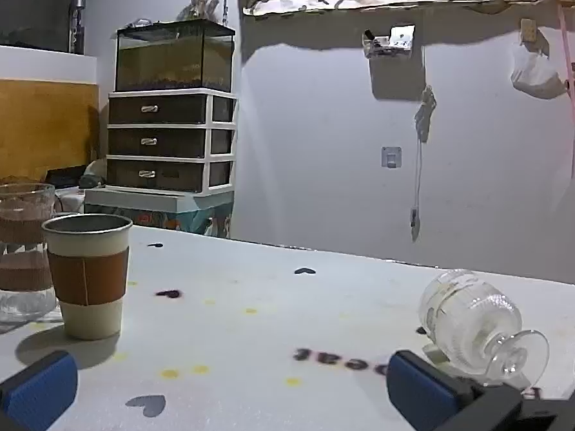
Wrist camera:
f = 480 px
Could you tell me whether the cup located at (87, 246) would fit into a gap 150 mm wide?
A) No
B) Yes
B
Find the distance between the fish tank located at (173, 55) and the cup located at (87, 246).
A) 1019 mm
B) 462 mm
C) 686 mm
A
